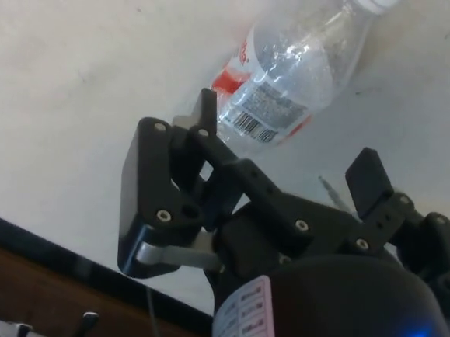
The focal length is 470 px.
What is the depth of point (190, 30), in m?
0.32
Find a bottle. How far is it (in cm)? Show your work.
Pixel: (295, 74)
Opposite edges: (252, 29), (339, 92)
Apparent size = √((339 - 252)² + (92 - 29)²) = 107 px
Actual size ≈ 6.3 cm
Depth = focal length · actual size / apparent size = 470 · 6.3 / 107 = 27.7 cm
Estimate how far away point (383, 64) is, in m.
0.32
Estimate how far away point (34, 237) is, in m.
0.74
